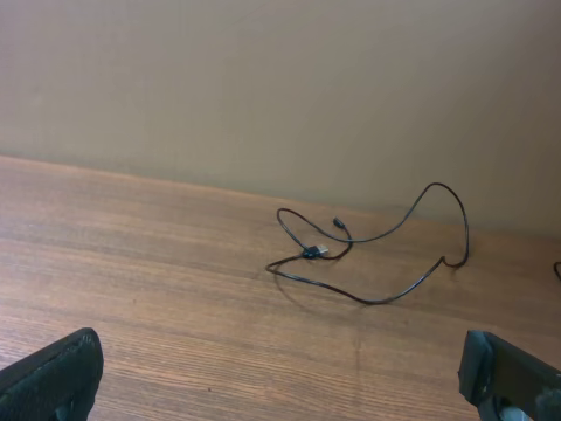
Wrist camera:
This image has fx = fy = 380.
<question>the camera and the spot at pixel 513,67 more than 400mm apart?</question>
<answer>Yes.</answer>
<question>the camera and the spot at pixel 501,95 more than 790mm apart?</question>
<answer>No.</answer>
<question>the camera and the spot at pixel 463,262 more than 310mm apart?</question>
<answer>Yes.</answer>
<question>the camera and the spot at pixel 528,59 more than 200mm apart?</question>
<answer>Yes.</answer>
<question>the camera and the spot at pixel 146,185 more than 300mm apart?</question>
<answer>Yes.</answer>
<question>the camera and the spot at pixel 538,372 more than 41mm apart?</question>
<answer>Yes.</answer>
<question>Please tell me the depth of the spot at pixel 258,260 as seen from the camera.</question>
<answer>458mm.</answer>
